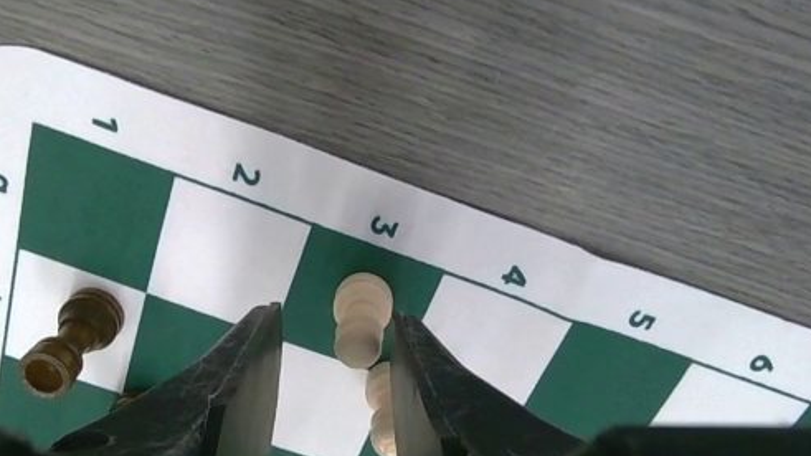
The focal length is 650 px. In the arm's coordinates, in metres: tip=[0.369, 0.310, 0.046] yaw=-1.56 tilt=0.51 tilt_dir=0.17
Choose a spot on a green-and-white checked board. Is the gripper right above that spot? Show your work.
Green-and-white checked board: pixel (86, 179)
Where the gripper would land: (339, 295)
Gap right in the picture ≈ -0.066 m
Gap up in the picture ≈ 0.027 m
Picture right, in the arm's axes = (cos(yaw), sin(yaw)) = (cos(-1.56), sin(-1.56)) = (0.011, -1.000)
Picture up, in the arm's axes = (-sin(yaw), cos(yaw)) = (1.000, 0.011)
Move = gap right × picture right + gap up × picture up = -0.066 × (0.011, -1.000) + 0.027 × (1.000, 0.011) = (0.026, 0.066) m
New position = tip + move = (0.369, 0.310) + (0.026, 0.066) = (0.395, 0.376) m
Distance to move = √(0.026² + 0.066²) = 0.071 m
Lined up (within 0.02 m)? 0.071 ≥ 0.02, so no
